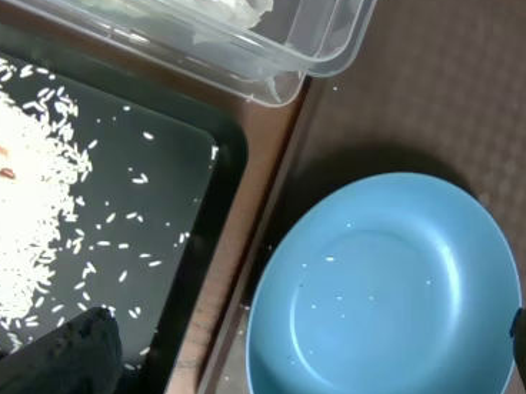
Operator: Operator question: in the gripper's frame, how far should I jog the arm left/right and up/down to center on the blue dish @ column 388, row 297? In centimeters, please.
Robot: Right by 5.4 centimeters; down by 16.2 centimeters
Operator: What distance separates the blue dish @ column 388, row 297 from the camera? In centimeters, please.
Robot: 33.9 centimeters
